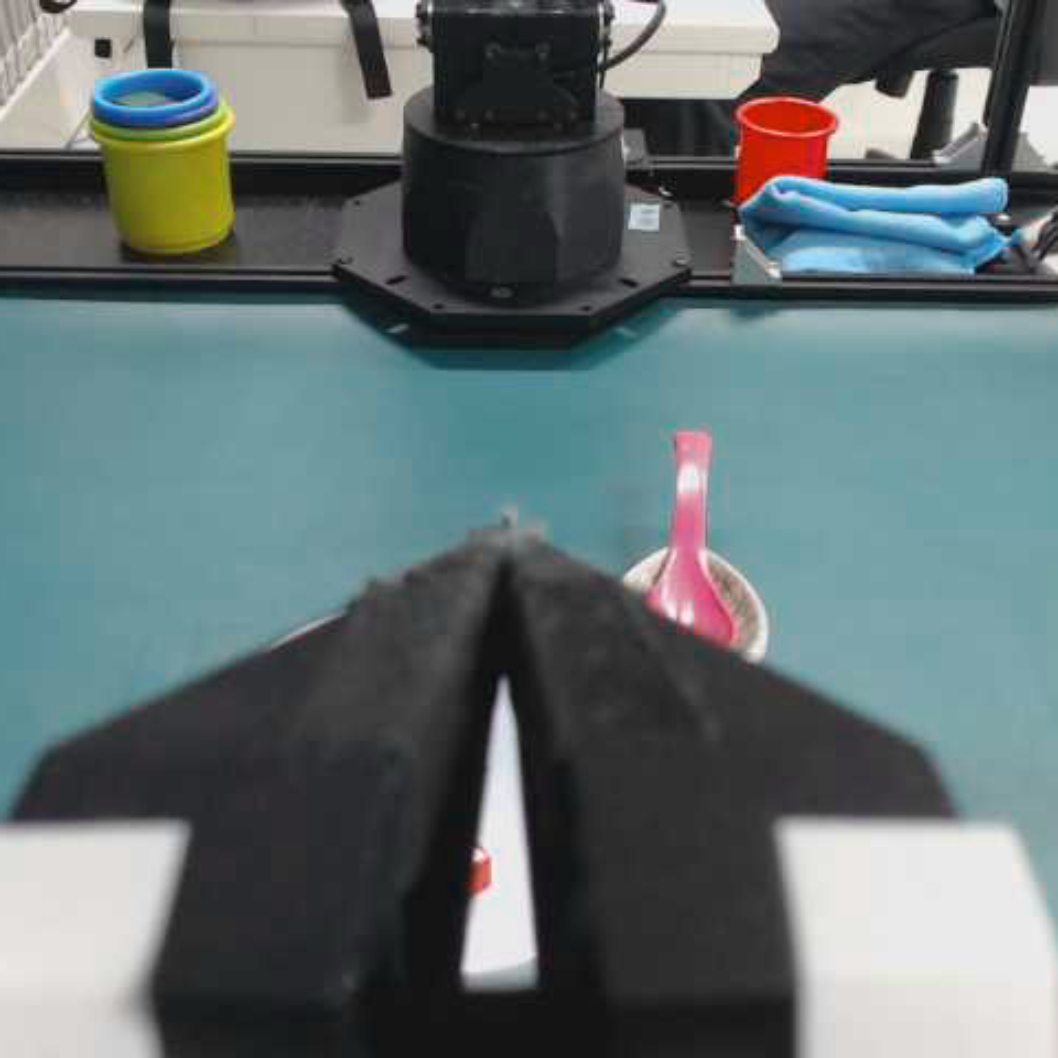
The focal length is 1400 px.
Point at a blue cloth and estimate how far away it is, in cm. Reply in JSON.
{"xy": [876, 219], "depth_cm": 86.2}
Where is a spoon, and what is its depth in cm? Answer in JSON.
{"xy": [688, 552], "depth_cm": 55.6}
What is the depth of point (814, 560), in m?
0.617
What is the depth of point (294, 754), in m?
0.070
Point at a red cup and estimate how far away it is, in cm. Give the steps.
Position in the image: (783, 144)
Edges: (735, 152), (827, 152)
Span in pixels = 827 - 735 = 92 px
Actual span ~ 5.9 cm
Distance from the camera = focal length * actual span / span in pixels = 1400 * 5.9 / 92 = 89.8 cm
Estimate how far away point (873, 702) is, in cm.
54.7
